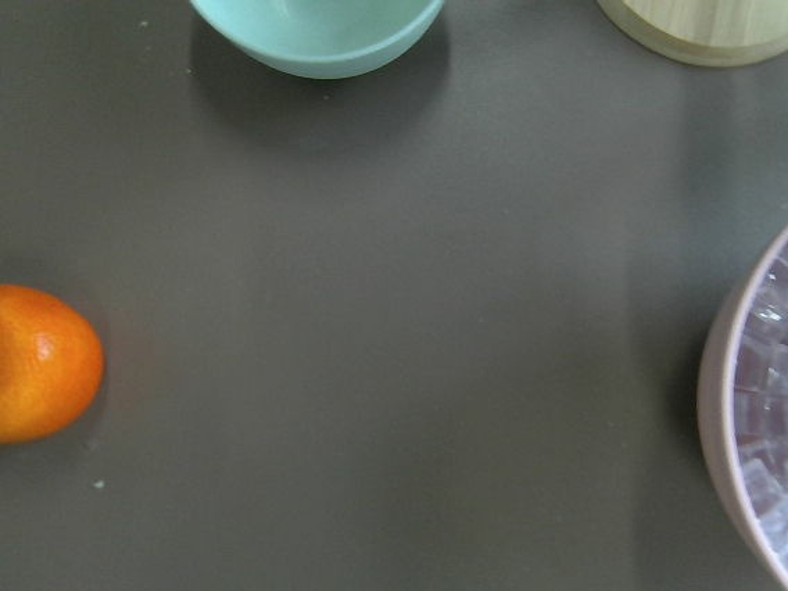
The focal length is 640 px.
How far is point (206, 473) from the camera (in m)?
0.32
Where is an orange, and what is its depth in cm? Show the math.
Position in the image: (50, 347)
Edges: (52, 296), (52, 432)
Apparent size = 432 − 296 = 136 px
True size ≈ 6.4 cm
Depth = focal length × true size ÷ apparent size = 640 × 6.4 ÷ 136 = 30.1 cm
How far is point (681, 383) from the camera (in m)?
0.33
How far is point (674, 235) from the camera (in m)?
0.34
